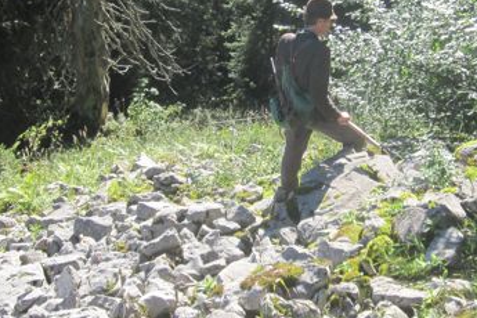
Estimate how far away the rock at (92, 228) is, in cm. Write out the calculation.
Endpoints: (73, 225), (112, 228)
True span ~ 38.0 cm
Span in pixels = sqrt((112 - 73)**2 + (228 - 225)**2) = 39 px
Focal length ~ 790 px
Depth = focal length * true span / span in pixels = 790 * 38.0 / 39 = 769.7 cm
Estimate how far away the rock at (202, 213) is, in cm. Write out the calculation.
Endpoints: (185, 214), (225, 211)
True span ~ 35.8 cm
Span in pixels = sqrt((225 - 185)**2 + (214 - 211)**2) = 40 px
Depth = focal length * true span / span in pixels = 790 * 35.8 / 40 = 707.0 cm
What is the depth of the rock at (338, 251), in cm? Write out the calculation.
Endpoints: (316, 247), (361, 248)
True span ~ 31.4 cm
Span in pixels = sqrt((361 - 316)**2 + (248 - 247)**2) = 45 px
Depth = focal length * true span / span in pixels = 790 * 31.4 / 45 = 551.2 cm
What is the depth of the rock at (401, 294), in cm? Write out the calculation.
Endpoints: (369, 284), (426, 300)
True span ~ 35.9 cm
Span in pixels = sqrt((426 - 369)**2 + (300 - 284)**2) = 59 px
Depth = focal length * true span / span in pixels = 790 * 35.9 / 59 = 480.7 cm
